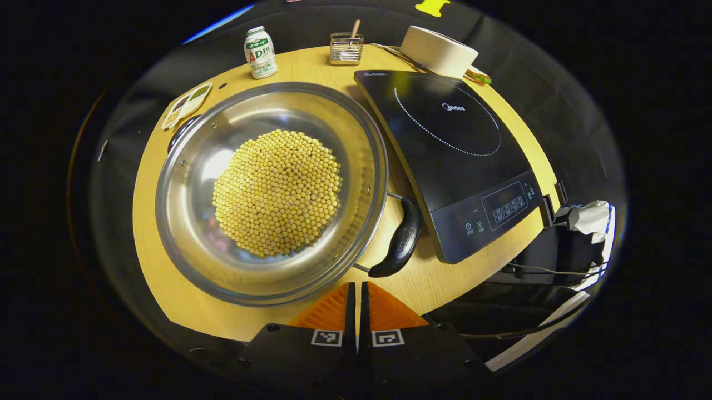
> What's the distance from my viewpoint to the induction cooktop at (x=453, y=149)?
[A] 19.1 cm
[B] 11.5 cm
A
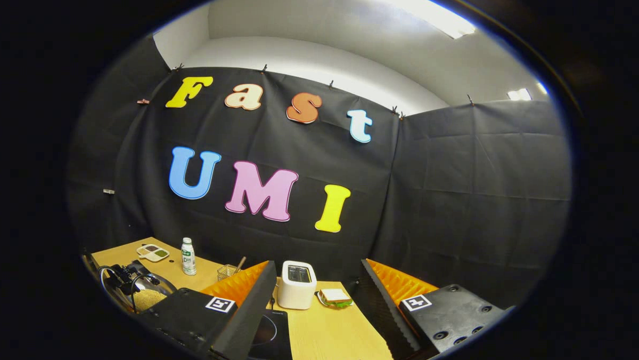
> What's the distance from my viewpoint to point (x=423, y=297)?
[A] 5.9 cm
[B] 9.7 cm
A
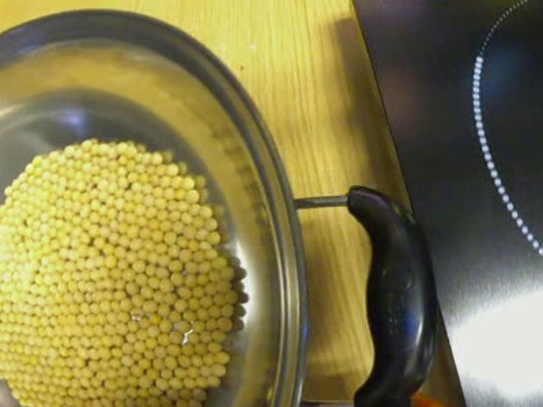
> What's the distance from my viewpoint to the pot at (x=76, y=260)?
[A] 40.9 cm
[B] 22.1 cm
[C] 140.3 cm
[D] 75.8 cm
B
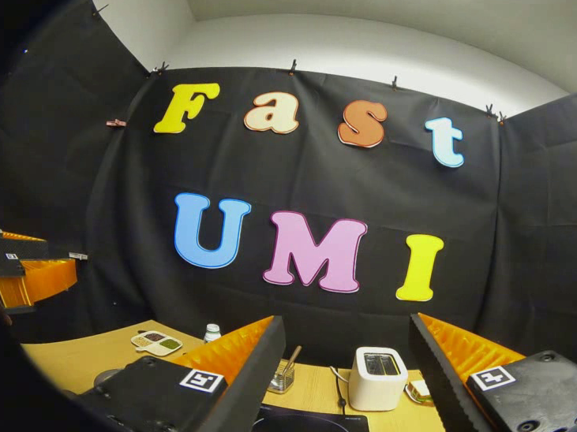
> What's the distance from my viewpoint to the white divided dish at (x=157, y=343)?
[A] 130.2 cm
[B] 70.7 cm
B
